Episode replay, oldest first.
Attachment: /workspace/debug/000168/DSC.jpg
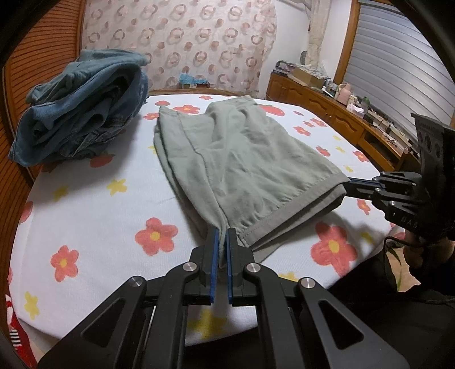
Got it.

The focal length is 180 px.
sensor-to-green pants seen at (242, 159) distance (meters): 0.21
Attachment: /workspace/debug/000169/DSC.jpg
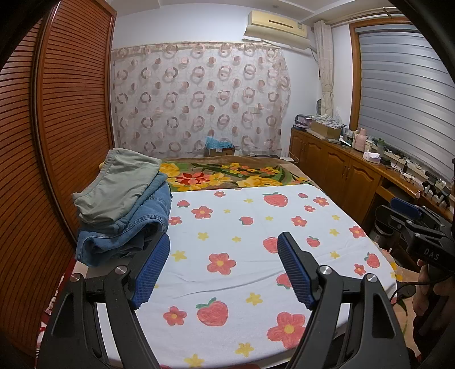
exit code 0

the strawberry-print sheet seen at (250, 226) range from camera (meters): 0.43
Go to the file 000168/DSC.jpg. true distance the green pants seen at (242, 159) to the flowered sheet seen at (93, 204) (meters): 0.17
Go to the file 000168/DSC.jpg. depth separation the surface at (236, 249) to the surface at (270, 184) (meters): 0.08
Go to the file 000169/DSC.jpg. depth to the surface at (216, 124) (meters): 2.20
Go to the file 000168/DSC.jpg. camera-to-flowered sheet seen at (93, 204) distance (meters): 0.15
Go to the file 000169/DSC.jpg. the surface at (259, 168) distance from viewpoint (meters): 1.52
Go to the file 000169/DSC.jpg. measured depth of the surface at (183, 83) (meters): 1.90
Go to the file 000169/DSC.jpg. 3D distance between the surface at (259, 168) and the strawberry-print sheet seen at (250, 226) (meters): 1.16
